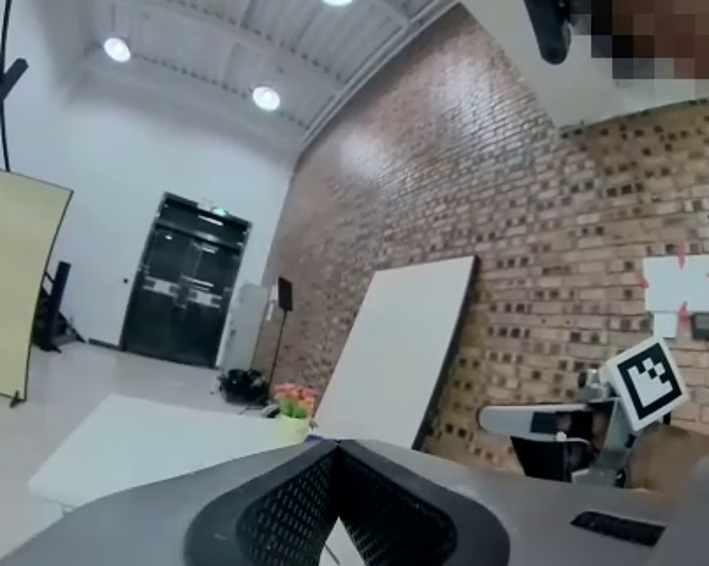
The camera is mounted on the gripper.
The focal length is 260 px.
- Looking at this photo, would you say the point near (145, 442) is nearer to the camera than the point at (345, 183)? Format: JSON
- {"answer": true}
- How far from the camera would you say the point at (271, 320) is, in m? No need to be exact. Format: JSON
- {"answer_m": 4.2}
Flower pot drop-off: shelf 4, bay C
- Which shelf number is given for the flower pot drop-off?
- Shelf 4
- How far is the point near (145, 442) located from the point at (345, 183), in m? No need to be exact. Format: JSON
- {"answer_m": 3.4}
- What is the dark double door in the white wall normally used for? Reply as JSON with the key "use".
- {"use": "entering and leaving the room"}
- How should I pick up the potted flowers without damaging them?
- Gently, by the pot
- Is it the case that the point at (495, 362) is closer to the camera than the point at (507, 111)? Format: JSON
- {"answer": true}
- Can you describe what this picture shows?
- A tilted view of a bright indoor space with a brick wall, a dark double door, a large white panel, a pot of flowers and a black-and-white square marker, with part of a gripper at the bottom.
